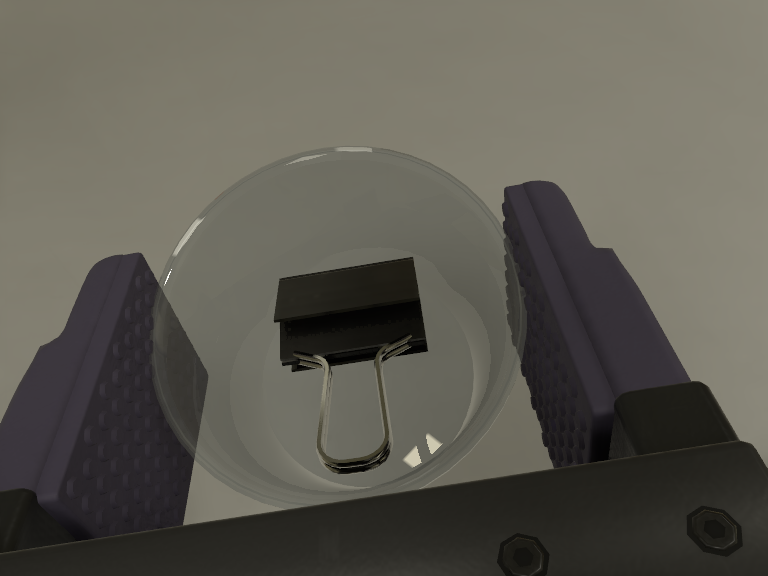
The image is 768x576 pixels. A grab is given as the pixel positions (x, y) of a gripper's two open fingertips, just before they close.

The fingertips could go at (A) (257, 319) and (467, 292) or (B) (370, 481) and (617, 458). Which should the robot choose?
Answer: A

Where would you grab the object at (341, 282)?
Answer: [[252, 391], [476, 370]]

